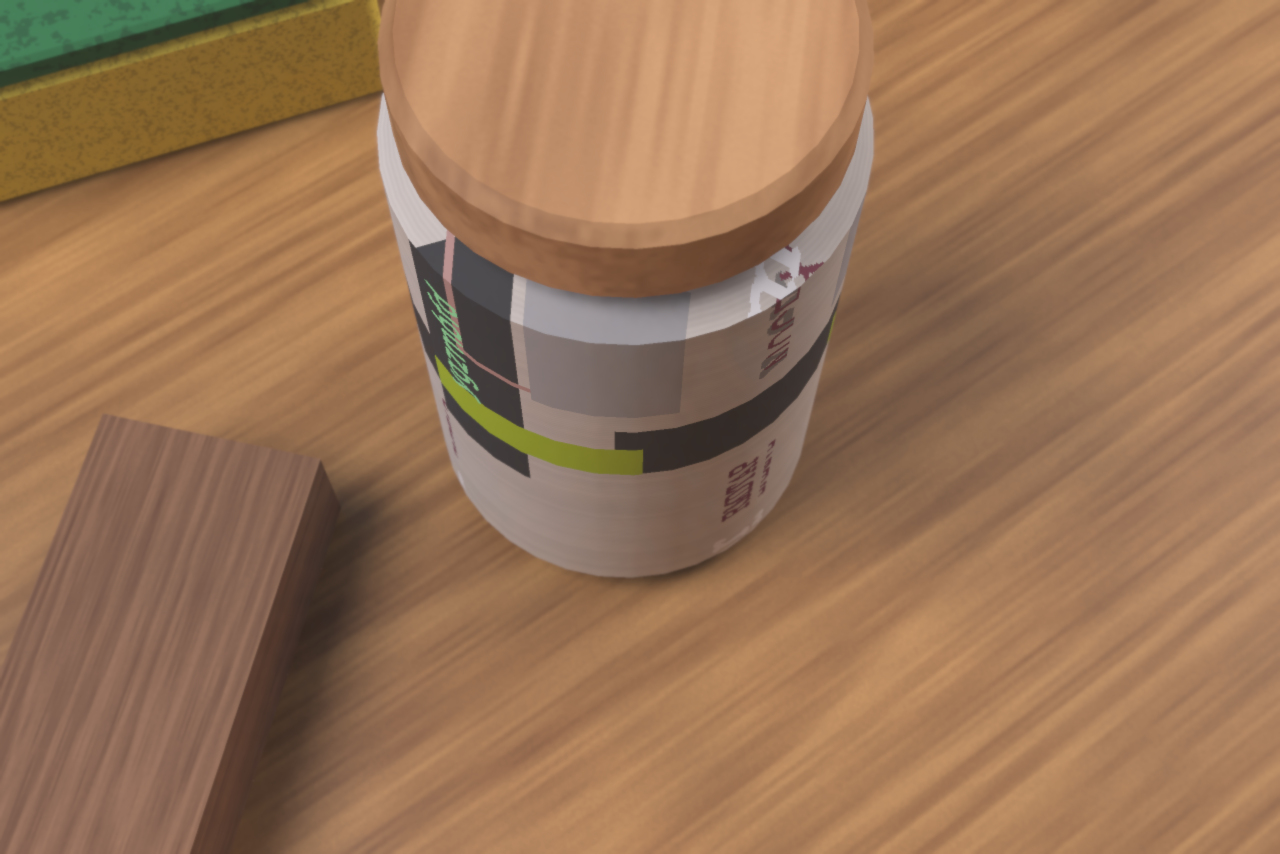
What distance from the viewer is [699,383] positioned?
206mm

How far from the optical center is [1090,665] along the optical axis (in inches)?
10.60

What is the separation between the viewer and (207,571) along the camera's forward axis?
0.827ft

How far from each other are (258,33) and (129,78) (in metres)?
0.02

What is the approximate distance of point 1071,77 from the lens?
320mm

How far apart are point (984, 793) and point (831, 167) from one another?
0.400ft

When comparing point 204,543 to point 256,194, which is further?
point 256,194

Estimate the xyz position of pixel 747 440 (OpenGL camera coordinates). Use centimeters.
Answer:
(1.5, -0.2, -23.1)

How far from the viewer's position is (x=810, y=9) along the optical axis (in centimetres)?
18.9

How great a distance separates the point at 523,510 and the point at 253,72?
0.10m

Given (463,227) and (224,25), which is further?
(224,25)

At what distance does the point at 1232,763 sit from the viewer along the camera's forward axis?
0.862 feet

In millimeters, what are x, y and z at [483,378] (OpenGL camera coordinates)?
(-21, 7, -215)

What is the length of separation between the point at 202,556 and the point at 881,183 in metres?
0.14

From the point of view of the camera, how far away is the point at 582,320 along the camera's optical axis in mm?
192

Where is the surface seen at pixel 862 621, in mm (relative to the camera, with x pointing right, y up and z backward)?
(38, -33, -272)

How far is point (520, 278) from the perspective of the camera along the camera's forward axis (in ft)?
0.63

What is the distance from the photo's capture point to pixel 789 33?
18.8 centimetres

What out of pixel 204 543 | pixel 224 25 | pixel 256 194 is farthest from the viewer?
pixel 256 194

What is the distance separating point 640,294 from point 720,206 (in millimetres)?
16

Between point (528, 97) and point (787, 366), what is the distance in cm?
5.6

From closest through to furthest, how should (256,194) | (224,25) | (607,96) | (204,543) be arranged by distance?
(607,96), (204,543), (224,25), (256,194)
